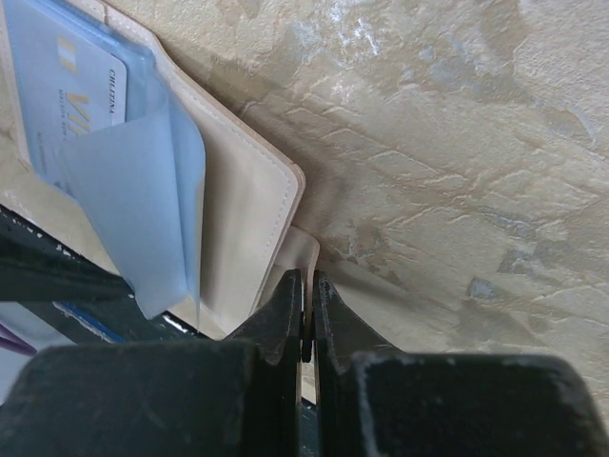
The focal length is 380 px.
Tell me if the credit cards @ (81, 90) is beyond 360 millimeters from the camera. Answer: no
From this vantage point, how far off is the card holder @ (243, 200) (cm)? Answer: It's about 13.2 centimeters away.
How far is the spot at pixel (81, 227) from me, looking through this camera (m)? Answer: Approximately 0.222 meters.
